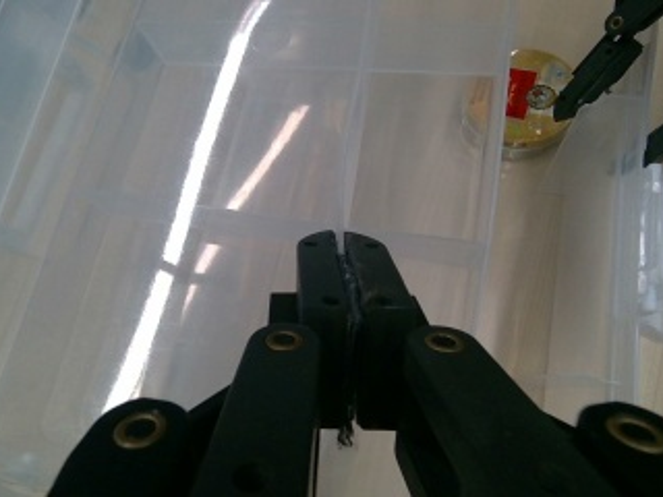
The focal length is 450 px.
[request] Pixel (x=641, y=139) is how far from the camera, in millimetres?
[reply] About 208 mm.
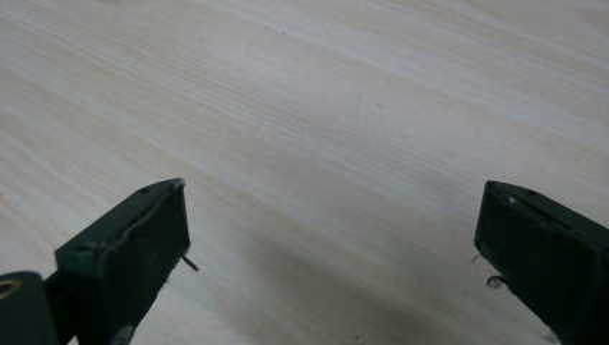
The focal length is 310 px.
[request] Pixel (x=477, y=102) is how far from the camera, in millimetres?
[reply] About 136 mm.
